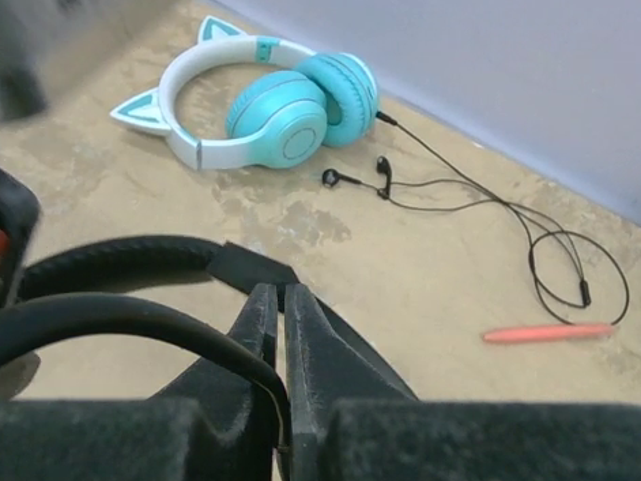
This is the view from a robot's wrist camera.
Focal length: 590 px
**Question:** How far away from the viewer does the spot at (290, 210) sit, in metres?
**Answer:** 0.519

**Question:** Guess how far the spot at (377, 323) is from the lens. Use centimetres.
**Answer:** 49.3

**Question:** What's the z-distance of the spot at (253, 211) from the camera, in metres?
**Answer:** 0.506

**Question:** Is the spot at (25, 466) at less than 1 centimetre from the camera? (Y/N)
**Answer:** N

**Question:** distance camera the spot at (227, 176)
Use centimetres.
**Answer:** 51.4

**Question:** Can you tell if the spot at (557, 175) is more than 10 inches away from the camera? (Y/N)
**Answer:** Y

